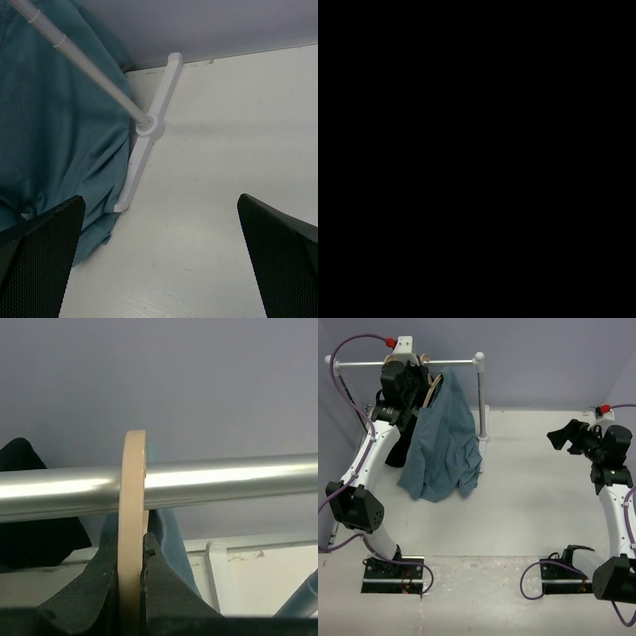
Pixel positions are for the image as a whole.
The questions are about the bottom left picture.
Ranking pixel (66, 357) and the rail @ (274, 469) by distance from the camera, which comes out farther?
pixel (66, 357)
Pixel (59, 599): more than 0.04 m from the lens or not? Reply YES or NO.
YES
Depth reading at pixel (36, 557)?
about 0.522 m
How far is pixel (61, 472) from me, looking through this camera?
about 0.151 m
